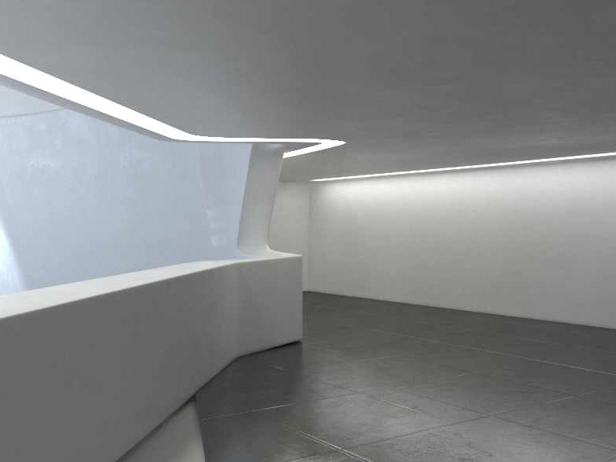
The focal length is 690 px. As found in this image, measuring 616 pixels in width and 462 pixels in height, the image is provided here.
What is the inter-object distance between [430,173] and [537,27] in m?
14.5

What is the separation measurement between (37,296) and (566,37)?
5.19 meters

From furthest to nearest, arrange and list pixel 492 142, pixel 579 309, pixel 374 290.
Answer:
pixel 374 290 → pixel 579 309 → pixel 492 142

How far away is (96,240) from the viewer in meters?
19.6

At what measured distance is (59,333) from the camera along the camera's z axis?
5.59 m

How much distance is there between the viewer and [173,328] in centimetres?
858

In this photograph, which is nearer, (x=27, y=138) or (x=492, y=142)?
(x=492, y=142)

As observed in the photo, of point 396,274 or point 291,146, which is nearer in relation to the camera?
point 291,146

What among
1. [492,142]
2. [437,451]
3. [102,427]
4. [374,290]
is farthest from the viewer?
[374,290]

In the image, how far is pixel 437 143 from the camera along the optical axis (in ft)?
43.5

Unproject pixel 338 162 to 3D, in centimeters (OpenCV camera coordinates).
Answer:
(75, -169, 1713)

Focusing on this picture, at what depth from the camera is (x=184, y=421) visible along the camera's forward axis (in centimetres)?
852

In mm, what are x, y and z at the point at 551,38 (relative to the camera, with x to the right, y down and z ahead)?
(2102, -1662, 6072)

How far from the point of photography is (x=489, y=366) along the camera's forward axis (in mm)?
11622

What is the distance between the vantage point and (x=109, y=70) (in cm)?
648

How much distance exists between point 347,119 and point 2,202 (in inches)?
598

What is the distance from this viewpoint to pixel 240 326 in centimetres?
1226

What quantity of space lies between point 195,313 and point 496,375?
4785mm

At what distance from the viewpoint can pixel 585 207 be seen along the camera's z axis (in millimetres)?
16449

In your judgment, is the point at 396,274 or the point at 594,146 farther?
the point at 396,274

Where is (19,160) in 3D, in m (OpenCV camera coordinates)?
(-8.89, -2.16, 21.02)

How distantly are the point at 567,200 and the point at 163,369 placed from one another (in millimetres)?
11888

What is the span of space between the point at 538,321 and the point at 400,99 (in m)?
10.2
